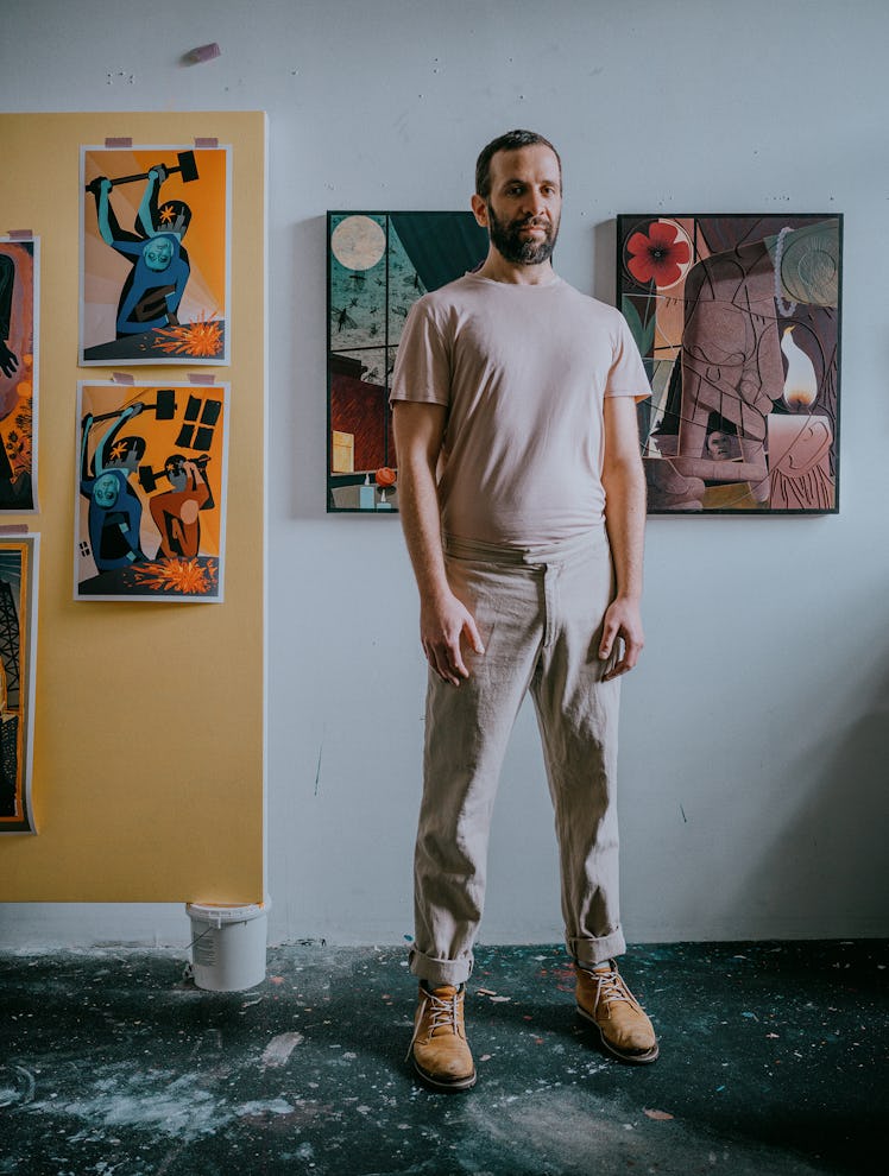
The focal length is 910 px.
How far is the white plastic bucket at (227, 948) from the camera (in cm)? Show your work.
Opposite edges: (225, 904), (225, 994)
Physical size ≈ 18.5 cm
Apparent size = 994 - 904 = 90 px
Depth = focal length · physical size / apparent size = 910 · 18.5 / 90 = 187.1 cm
